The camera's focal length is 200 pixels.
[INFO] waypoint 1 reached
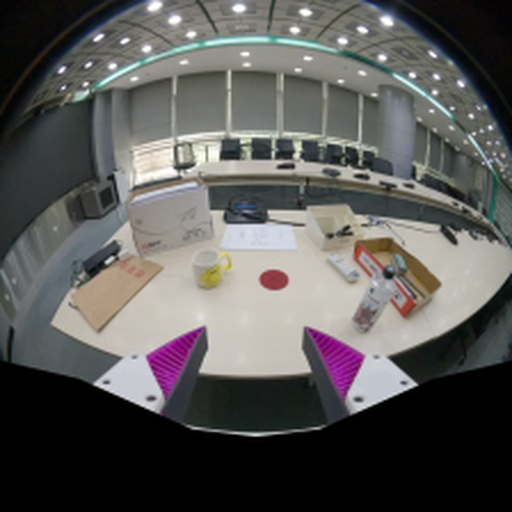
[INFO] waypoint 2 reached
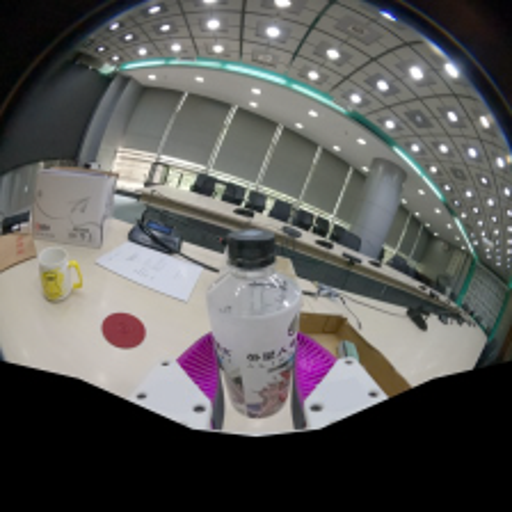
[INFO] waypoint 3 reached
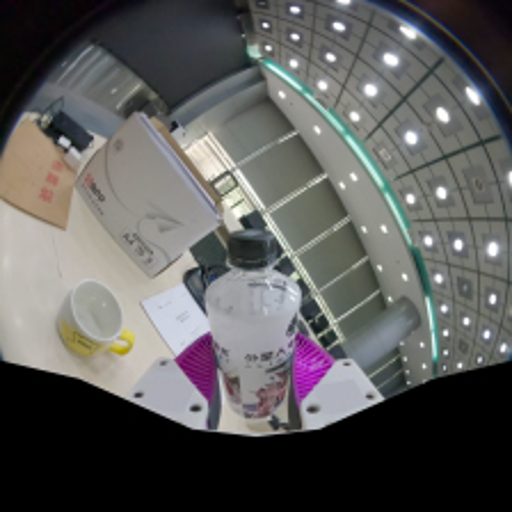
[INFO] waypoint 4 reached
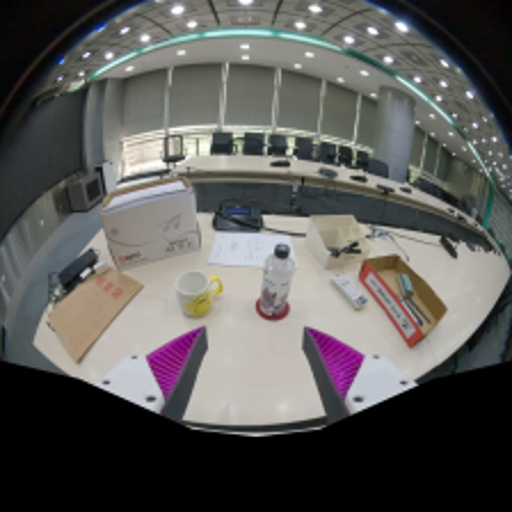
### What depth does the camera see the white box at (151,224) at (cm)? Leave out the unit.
54.0

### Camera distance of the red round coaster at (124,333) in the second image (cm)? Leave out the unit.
28.1

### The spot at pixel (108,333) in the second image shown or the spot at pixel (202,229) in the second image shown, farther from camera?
spot at pixel (202,229) in the second image shown

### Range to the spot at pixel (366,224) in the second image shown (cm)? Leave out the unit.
408.0

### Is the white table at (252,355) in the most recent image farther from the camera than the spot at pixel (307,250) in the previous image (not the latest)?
nope

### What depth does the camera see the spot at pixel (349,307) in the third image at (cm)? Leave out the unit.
558.9

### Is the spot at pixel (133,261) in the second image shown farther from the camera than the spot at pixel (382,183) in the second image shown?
nope

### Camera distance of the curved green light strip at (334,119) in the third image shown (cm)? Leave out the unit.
265.5

